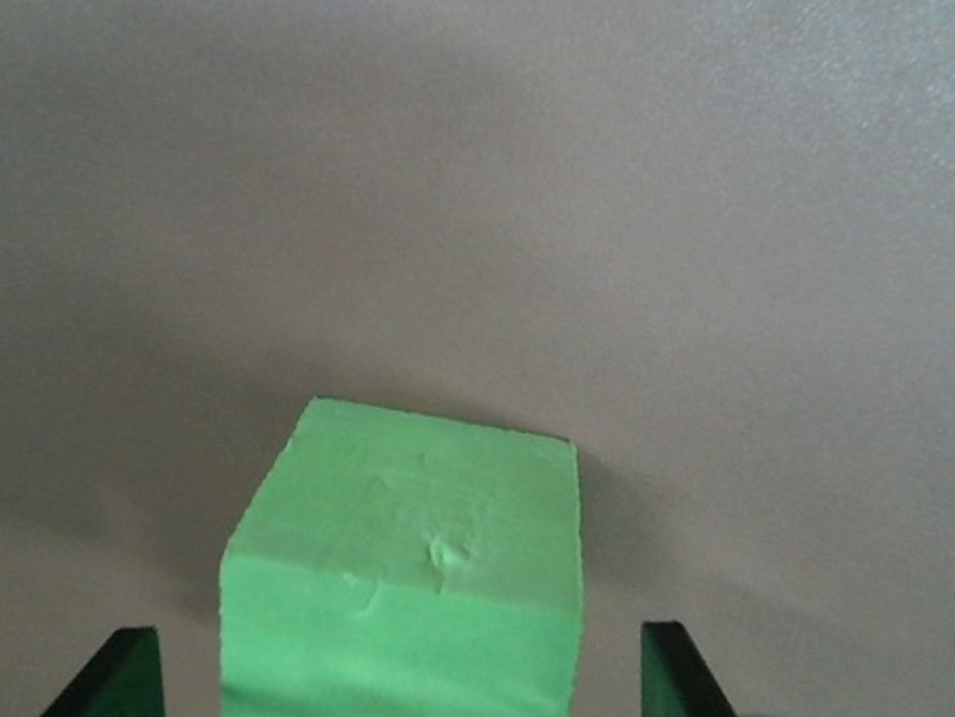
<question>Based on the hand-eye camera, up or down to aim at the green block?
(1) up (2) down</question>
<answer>1</answer>
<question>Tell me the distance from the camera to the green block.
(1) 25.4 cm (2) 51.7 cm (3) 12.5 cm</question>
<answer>3</answer>
